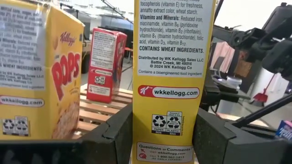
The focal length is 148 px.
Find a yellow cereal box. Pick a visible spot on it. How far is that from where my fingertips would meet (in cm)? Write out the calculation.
Where the fingertips would meet: at (160, 109), depth ≈ 11.0 cm
Yellow cereal box: at (171, 82), depth ≈ 8.1 cm
Forward = object depth - fingertip depth = 8.1 - 11.0 = -2.9 cm
Right of the fingertips ≈ 0.3 cm
Down from the fingertips ≈ -2.0 cm
Distance = sqrt(forward^2 + right^2 + down^2) = sqrt((-2.9)^2 + 0.3^2 + (-2.0)^2) = 3.5 cm
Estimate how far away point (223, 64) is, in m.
4.786
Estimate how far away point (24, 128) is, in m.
0.109
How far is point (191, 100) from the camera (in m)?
0.083
